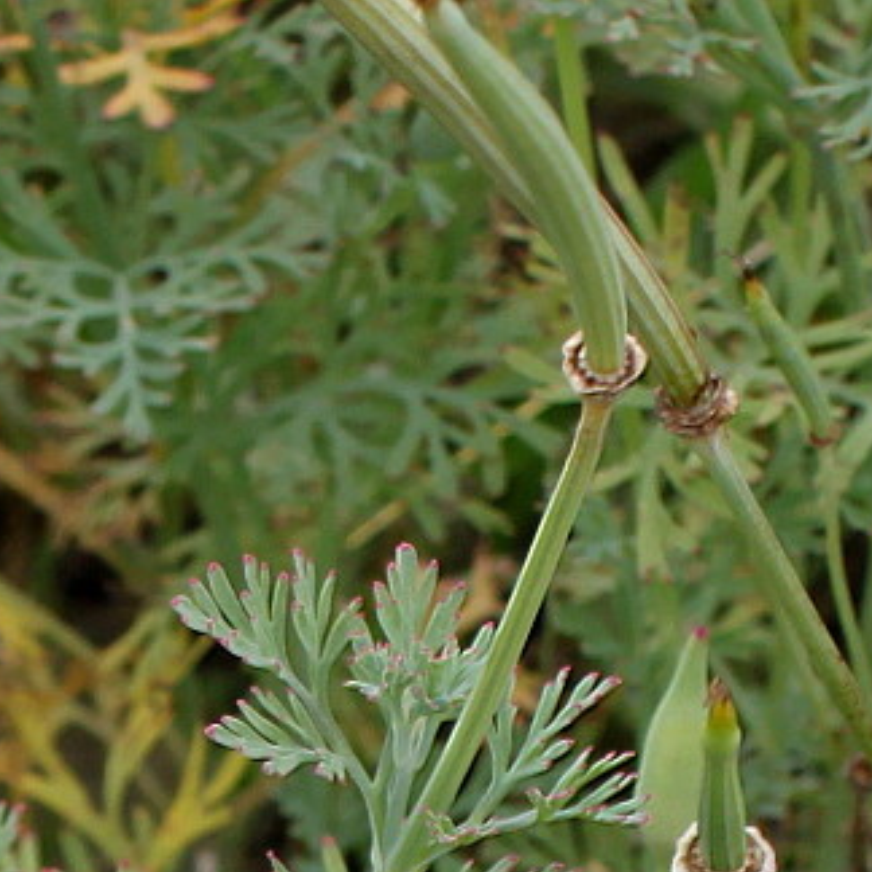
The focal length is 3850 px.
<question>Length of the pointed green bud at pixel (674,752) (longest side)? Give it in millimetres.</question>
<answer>19</answer>
